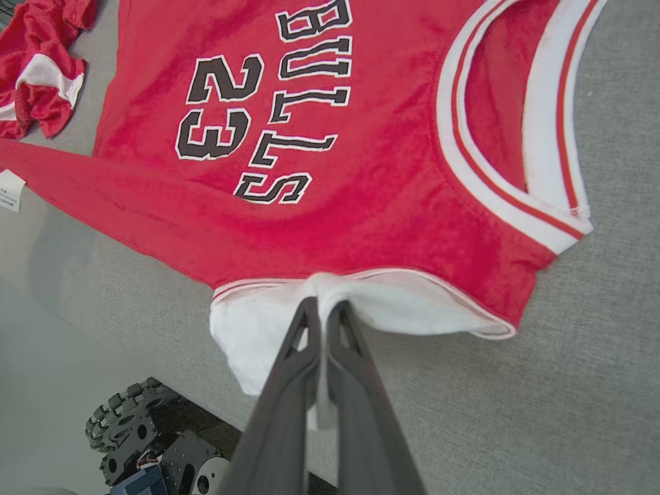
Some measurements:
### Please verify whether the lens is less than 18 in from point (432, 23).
Yes

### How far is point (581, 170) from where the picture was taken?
Somewhere near 6.4 in.

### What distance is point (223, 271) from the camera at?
8.7 in from the camera.

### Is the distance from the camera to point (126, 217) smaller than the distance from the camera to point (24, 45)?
Yes

